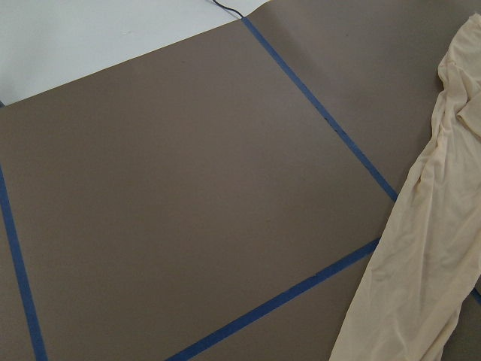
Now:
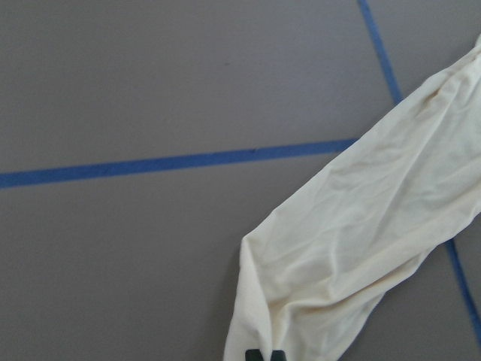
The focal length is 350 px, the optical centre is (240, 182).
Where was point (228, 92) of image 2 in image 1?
[280, 239]
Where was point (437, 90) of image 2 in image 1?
[419, 178]
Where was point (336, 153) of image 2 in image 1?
[369, 255]
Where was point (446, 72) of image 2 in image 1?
[420, 160]
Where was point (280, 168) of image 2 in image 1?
[337, 282]
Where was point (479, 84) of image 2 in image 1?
[447, 161]
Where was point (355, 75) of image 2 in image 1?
[358, 188]
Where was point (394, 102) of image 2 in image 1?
[393, 197]
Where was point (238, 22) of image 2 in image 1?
[265, 182]
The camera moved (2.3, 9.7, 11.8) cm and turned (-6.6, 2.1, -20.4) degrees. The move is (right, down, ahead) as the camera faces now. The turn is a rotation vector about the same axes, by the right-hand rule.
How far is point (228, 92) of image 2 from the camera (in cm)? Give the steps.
In image 1: (280, 239)
Lens distortion: small
Corrected for the turn = (280, 239) rotated by (6.6, -2.1, 20.4) degrees = (252, 207)
Disparity in y = 207 - 92 = 115 px
Pixels from centre = 207 - 182 = 25 px
Depth = (focal length * move down - pixels from centre * move ahead) / disparity = (350 * 9.7 - 25 * 11.8) / 115 = (3395 - 295) / 115 = 3100 / 115 = 27.0 cm
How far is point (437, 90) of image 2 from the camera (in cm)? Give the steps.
In image 1: (419, 178)
Lens distortion: small
Corrected for the turn = (419, 178) rotated by (6.6, -2.1, 20.4) degrees = (400, 198)
Disparity in y = 198 - 90 = 108 px
Pixels from centre = 198 - 182 = 16 px
Depth = (focal length * move down - pixels from centre * move ahead) / disparity = (350 * 9.7 - 16 * 11.8) / 108 = (3395 - 188.8) / 108 = 3206.2 / 108 = 29.7 cm
